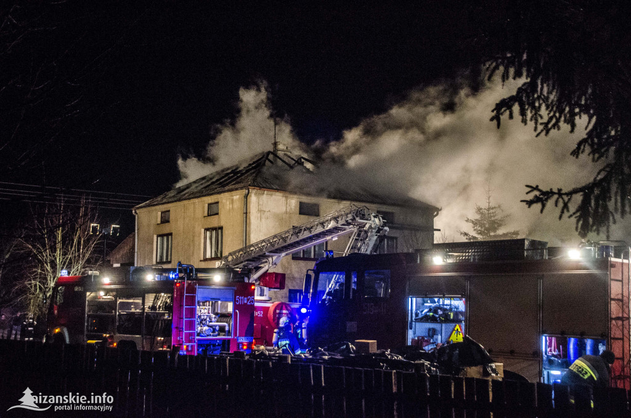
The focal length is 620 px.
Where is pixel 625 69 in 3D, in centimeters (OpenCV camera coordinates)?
(251, -113, 499)

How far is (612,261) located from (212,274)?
10469 millimetres

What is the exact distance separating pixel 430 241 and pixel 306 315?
19.6 metres

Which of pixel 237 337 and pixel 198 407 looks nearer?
pixel 198 407

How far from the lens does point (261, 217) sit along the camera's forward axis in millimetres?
27328

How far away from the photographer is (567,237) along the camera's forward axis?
1089 inches

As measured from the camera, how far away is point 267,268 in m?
19.0

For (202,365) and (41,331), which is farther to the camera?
(41,331)

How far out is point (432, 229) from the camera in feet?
104

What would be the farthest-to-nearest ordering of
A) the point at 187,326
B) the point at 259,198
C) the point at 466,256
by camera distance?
the point at 259,198
the point at 187,326
the point at 466,256

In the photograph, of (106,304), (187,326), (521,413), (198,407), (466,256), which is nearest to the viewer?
(521,413)

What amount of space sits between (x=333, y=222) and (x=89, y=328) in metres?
7.44

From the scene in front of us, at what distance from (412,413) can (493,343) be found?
585cm

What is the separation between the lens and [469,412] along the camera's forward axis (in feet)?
16.8

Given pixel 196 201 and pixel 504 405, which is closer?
pixel 504 405

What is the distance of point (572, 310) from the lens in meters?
10.1

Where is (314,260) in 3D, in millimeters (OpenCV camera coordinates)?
(-43, 2377, 28516)

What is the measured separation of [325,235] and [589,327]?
30.9ft

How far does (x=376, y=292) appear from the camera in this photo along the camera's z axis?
12.5 m

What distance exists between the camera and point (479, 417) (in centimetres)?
507

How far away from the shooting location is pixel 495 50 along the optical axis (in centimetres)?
559

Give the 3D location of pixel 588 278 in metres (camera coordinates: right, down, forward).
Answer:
(4.45, 1.13, 10.05)

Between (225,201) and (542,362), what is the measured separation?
1995 cm
